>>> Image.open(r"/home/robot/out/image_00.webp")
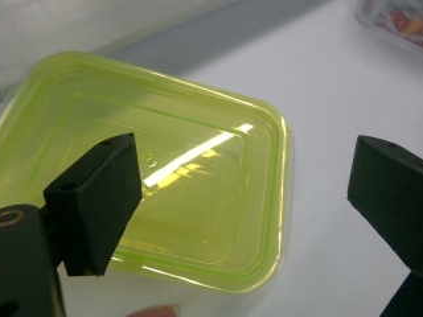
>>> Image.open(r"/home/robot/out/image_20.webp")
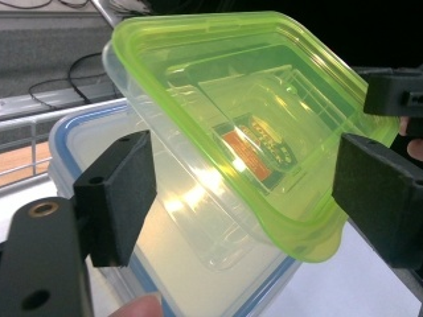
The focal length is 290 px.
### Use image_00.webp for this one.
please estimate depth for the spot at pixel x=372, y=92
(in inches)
10.6

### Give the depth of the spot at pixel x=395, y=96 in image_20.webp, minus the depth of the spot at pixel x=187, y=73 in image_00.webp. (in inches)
-3.1

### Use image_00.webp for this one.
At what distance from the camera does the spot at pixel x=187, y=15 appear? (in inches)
10.1

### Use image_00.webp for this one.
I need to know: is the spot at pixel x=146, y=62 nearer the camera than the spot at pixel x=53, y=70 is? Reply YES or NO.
NO.

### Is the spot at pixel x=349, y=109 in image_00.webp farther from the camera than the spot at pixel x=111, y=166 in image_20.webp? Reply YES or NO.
YES.

